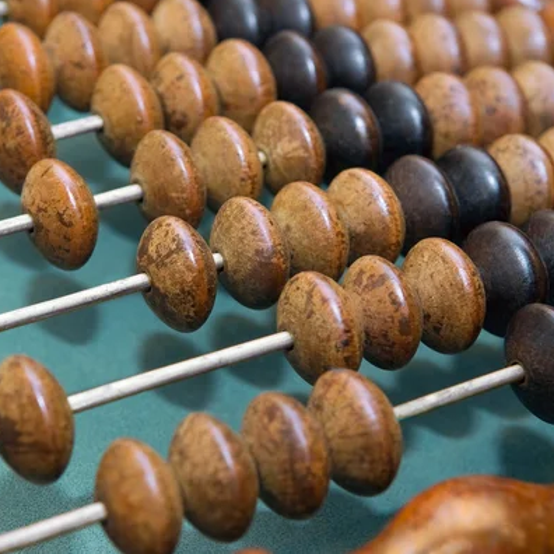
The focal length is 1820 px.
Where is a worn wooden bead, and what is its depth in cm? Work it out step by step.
Location: (214, 477)
Opposite edges: (195, 413), (235, 539)
Size in the image = √((235 − 195)² + (539 − 413)²) = 132 px
Real size ≈ 2.4 cm
Distance = focal length × real size / size in the image = 1820 × 2.4 / 132 = 33.1 cm
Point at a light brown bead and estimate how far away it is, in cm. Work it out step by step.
Location: (287, 455)
Opposite edges: (267, 392), (307, 518)
Size in the image = √((307 − 267)² + (518 − 392)²) = 132 px
Real size ≈ 2.4 cm
Distance = focal length × real size / size in the image = 1820 × 2.4 / 132 = 33.1 cm
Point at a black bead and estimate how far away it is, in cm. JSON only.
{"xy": [550, 364], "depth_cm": 36.8}
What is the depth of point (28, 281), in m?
0.425
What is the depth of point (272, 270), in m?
0.376
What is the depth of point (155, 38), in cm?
44.2
